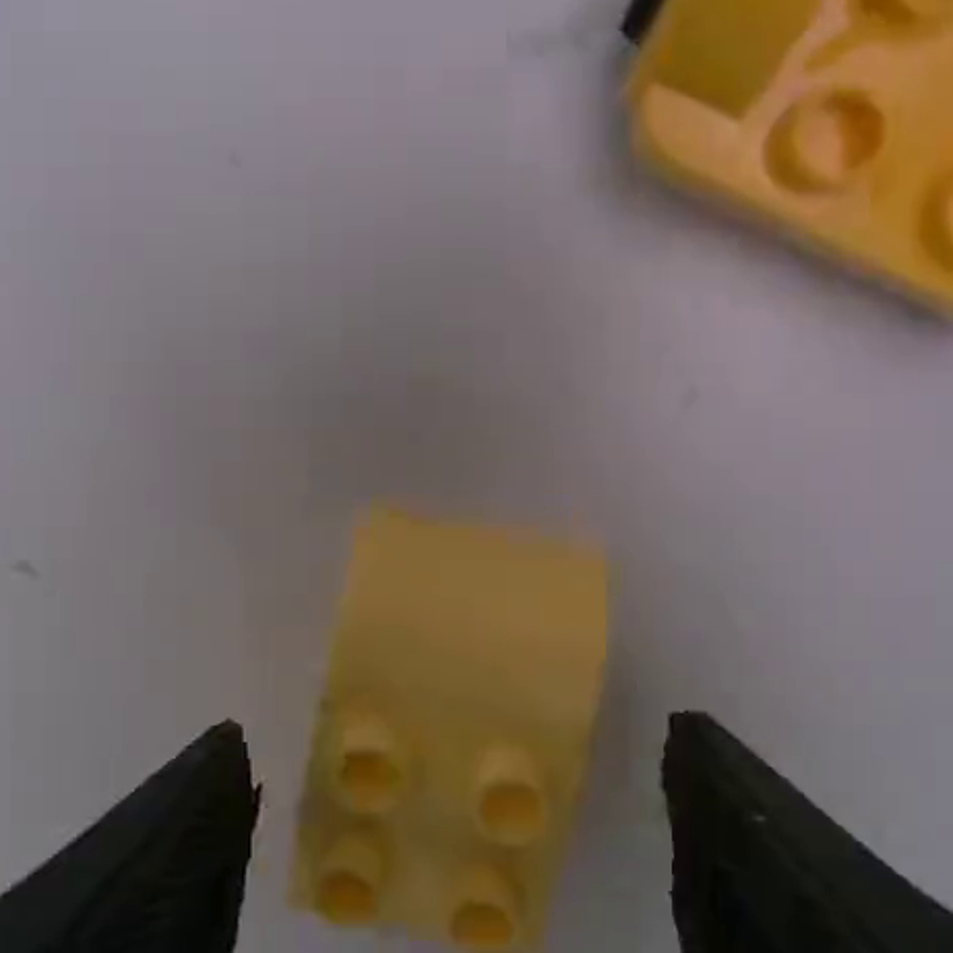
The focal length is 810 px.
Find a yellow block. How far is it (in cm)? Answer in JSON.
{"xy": [459, 658], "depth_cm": 8.9}
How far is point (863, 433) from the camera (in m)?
0.102
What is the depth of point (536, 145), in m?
0.096
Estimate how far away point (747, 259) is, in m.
0.098
